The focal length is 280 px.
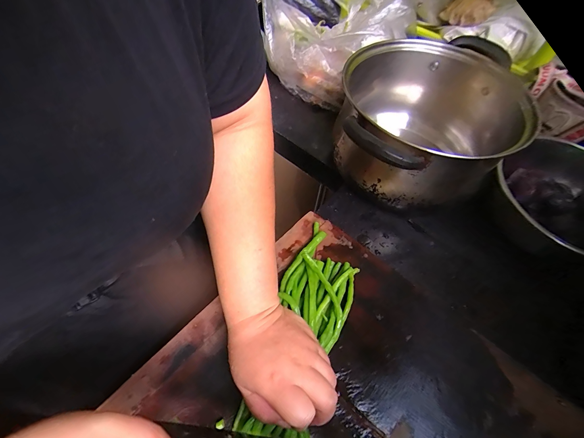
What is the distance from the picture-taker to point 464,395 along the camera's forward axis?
11.53 inches

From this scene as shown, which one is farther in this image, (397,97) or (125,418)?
(397,97)

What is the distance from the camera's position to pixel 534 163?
464 millimetres

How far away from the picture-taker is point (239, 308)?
269mm

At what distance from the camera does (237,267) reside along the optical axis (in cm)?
27.1

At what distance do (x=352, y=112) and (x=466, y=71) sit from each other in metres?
0.26

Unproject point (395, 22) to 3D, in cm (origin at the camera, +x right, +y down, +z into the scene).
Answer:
(18.3, -34.8, 49.6)

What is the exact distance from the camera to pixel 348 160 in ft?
1.36

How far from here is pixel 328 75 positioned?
524 mm

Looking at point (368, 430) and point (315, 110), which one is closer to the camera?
point (368, 430)

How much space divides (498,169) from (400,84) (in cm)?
20.0

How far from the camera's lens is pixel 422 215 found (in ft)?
1.36

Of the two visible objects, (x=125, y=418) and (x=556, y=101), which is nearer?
(x=125, y=418)

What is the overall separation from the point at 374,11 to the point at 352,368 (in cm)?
58.1

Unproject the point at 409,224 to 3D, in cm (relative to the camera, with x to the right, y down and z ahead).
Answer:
(18.4, 0.9, 44.0)

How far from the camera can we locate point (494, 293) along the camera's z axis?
39.3 cm

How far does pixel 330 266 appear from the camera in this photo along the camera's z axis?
0.35 meters

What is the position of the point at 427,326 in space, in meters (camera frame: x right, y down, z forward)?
(0.161, 0.128, 0.332)

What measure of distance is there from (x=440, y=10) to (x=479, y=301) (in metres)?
0.56

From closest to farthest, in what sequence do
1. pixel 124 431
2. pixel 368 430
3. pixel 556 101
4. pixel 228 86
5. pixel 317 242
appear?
pixel 124 431, pixel 228 86, pixel 368 430, pixel 317 242, pixel 556 101

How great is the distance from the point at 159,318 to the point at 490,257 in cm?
44.9

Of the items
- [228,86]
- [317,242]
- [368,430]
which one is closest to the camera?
[228,86]

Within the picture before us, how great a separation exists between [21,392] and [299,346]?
20.8cm
